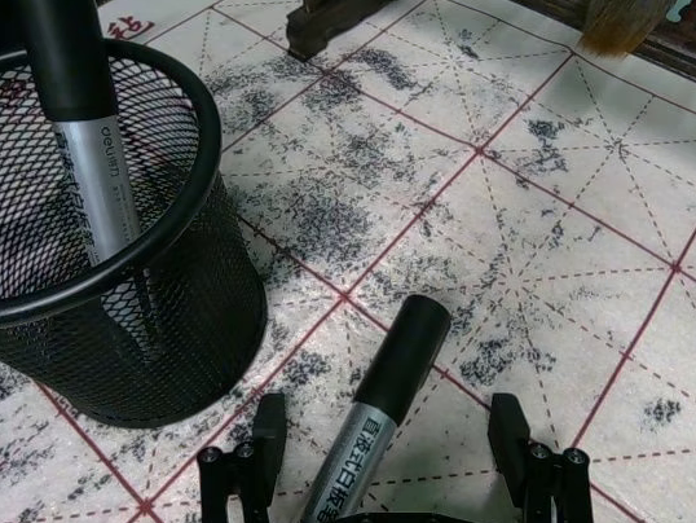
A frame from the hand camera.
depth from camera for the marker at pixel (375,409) 167 millimetres, roughly.
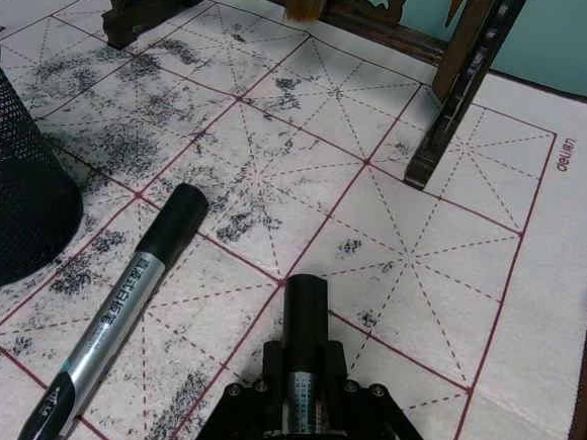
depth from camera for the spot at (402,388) 177 millimetres, roughly.
